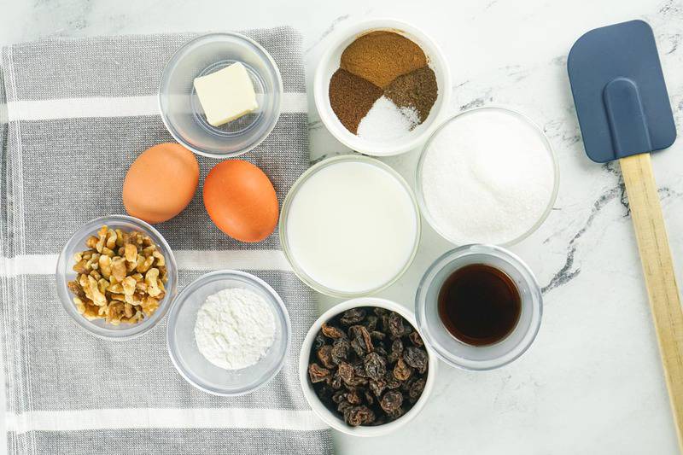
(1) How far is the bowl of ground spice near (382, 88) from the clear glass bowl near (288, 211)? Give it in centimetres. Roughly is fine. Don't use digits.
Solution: Ten centimetres.
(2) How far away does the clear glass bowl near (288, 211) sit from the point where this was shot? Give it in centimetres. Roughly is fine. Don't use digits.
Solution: Sixty-one centimetres.
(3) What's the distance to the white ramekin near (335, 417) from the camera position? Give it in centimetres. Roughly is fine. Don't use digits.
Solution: Sixty centimetres.
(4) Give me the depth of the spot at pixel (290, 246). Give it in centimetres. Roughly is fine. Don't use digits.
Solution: Sixty-one centimetres.
